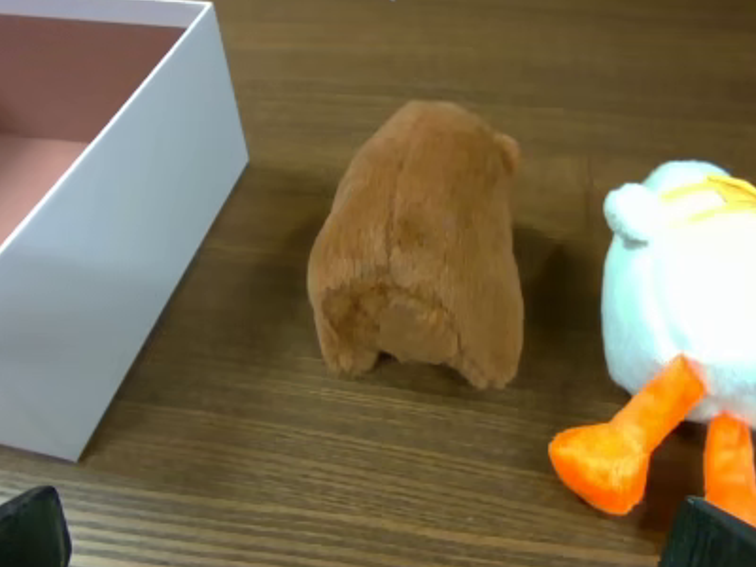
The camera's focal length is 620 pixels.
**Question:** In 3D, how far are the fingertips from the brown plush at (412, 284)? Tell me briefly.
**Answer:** I'd put it at 11.8 cm.

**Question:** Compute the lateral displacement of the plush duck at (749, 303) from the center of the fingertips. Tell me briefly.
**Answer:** 11.8 cm to the right, approximately.

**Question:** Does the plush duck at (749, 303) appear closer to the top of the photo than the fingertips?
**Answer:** Yes.

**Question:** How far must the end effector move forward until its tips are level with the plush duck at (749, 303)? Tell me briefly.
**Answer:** Something like 10.4 cm.

